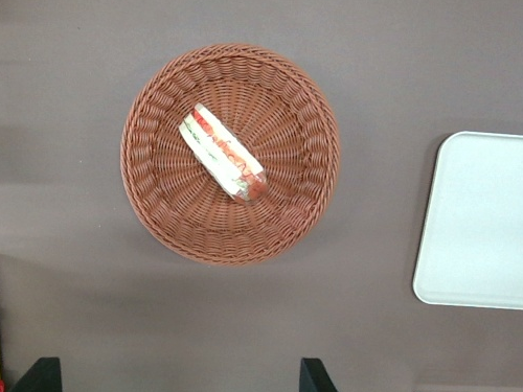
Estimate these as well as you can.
Can you see the basket? Answer yes or no.

Yes.

Would the hand remain short of the sandwich at (222, 154) following a 200mm forward move along its axis? Answer yes or no.

Yes.

